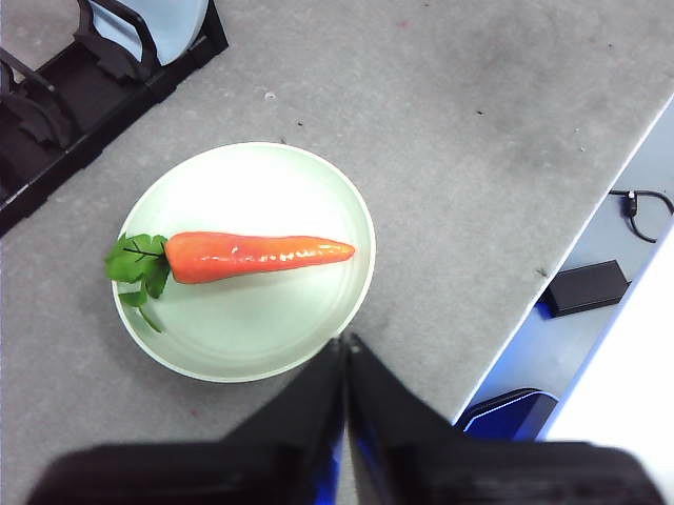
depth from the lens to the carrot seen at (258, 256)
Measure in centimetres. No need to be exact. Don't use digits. Thirty-seven centimetres
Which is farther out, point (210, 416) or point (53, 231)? Point (53, 231)
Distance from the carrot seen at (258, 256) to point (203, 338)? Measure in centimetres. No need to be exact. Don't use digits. Seven centimetres
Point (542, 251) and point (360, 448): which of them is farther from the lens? Point (542, 251)
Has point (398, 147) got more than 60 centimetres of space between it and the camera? No
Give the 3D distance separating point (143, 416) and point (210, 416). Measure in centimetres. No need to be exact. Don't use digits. Five centimetres
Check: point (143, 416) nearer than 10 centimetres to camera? No
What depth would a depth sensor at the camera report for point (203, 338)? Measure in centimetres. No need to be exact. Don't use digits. Thirty-six centimetres
